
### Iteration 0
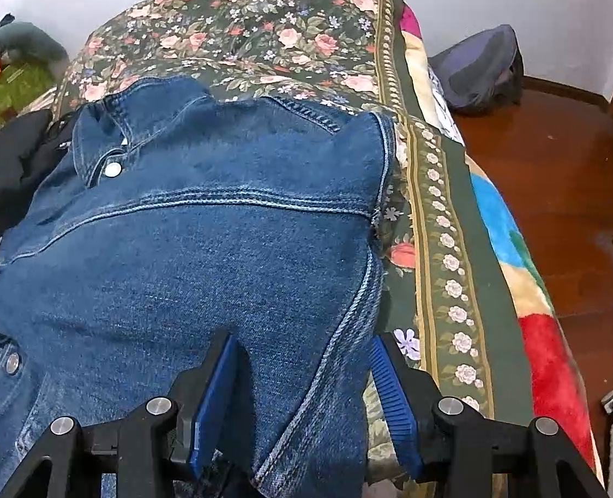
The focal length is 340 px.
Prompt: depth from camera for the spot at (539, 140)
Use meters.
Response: 1.102

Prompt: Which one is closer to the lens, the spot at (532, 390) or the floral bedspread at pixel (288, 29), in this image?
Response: spot at (532, 390)

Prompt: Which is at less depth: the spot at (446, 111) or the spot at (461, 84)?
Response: spot at (446, 111)

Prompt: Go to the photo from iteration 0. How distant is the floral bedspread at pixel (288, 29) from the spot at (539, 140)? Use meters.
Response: 1.138

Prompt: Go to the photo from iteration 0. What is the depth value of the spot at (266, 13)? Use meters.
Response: 0.539


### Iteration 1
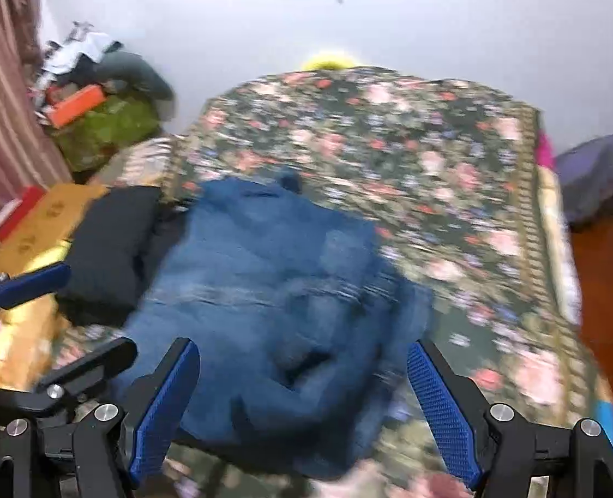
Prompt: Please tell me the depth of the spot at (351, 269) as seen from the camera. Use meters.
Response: 0.255

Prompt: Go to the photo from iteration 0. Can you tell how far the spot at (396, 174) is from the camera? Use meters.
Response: 0.244

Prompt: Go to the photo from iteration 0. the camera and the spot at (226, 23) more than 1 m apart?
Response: No.

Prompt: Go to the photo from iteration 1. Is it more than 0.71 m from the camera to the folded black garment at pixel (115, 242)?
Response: No.

